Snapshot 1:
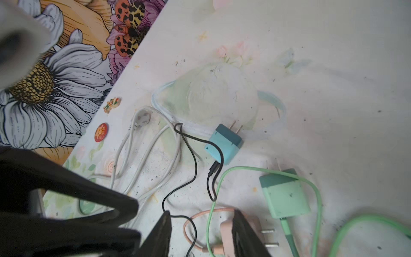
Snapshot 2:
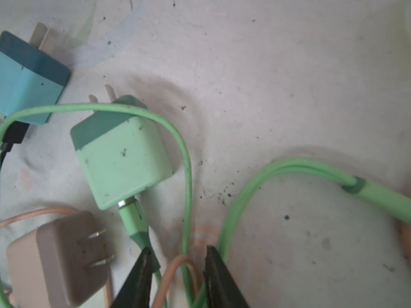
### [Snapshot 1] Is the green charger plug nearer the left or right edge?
Right.

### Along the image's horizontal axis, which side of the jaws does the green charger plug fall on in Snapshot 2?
Left.

